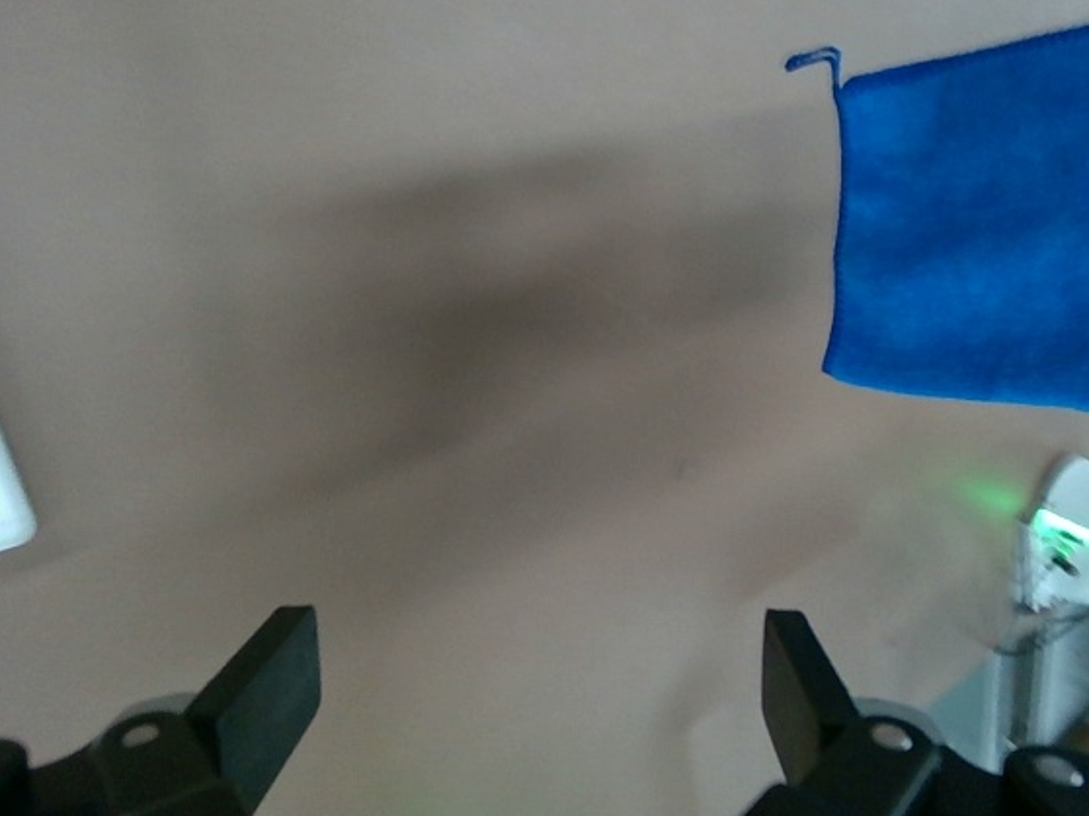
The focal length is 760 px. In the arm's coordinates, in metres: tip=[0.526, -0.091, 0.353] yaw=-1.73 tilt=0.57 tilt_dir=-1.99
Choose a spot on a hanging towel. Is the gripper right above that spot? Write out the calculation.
Hanging towel: at (1033, 225)
Where the gripper would land: (262, 364)
Gap right in the picture ≈ 0.225 m
Gap up in the picture ≈ 0.084 m
Picture right, in the arm's axes = (cos(yaw), sin(yaw)) = (cos(-1.73), sin(-1.73)) = (-0.159, -0.987)
Picture up, in the arm's axes = (-sin(yaw), cos(yaw)) = (0.987, -0.159)
Move = gap right × picture right + gap up × picture up = 0.225 × (-0.159, -0.987) + 0.084 × (0.987, -0.159) = (0.047, -0.235) m
New position = tip + move = (0.526, -0.091) + (0.047, -0.235) = (0.573, -0.326) m
Distance to move = √(0.047² + (-0.235)²) = 0.240 m
Lined up (within 0.02 m)? 0.240 ≥ 0.02, so no
